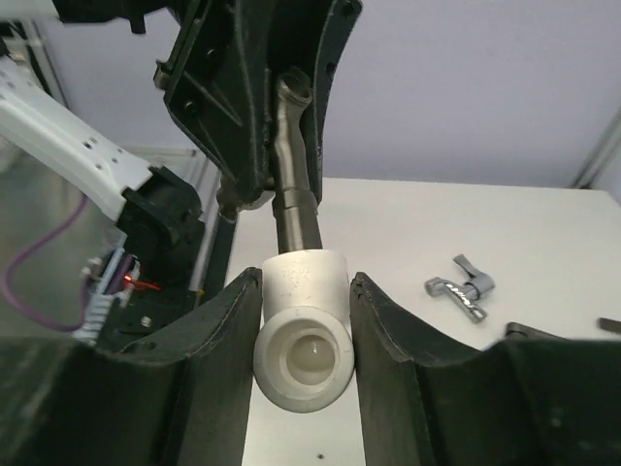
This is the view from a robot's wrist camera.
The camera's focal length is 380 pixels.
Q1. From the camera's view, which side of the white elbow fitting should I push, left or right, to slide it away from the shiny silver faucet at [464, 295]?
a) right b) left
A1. a) right

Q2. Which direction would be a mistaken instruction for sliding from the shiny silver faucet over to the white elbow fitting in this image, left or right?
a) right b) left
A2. a) right

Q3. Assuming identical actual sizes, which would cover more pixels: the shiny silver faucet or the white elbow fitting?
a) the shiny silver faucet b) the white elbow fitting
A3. b) the white elbow fitting

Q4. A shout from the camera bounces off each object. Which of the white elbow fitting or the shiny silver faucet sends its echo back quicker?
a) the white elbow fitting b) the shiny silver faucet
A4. a) the white elbow fitting

